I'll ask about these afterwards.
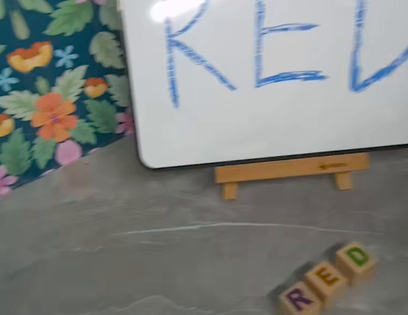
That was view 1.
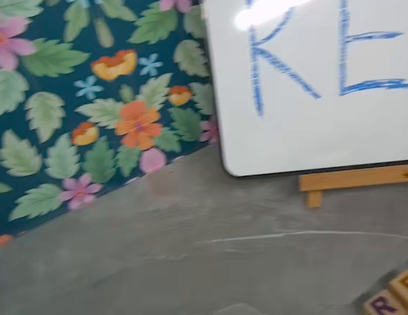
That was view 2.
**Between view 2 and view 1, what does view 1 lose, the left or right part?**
Left.

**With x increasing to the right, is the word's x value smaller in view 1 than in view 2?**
Yes.

